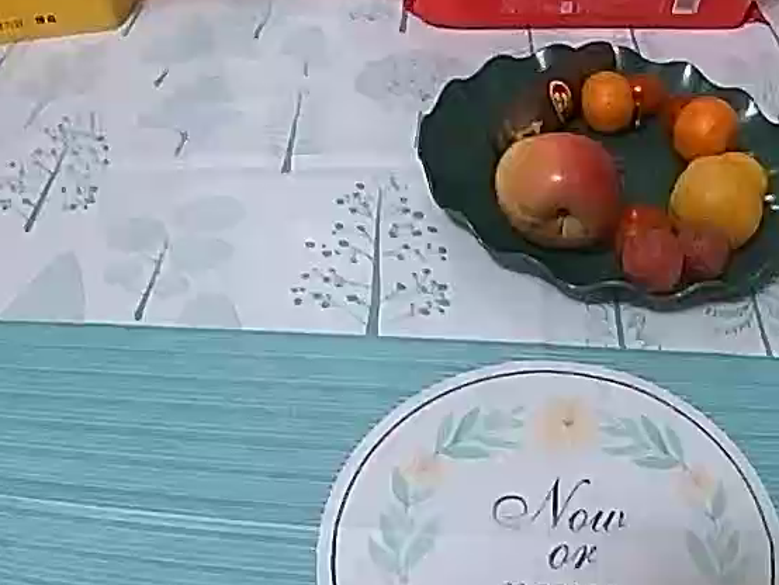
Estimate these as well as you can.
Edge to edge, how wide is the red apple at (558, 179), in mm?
65 mm

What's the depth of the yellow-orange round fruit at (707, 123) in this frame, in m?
0.480 m

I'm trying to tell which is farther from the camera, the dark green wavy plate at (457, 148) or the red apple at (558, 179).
the dark green wavy plate

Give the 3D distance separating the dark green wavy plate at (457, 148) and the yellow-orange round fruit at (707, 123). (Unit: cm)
15.3 cm

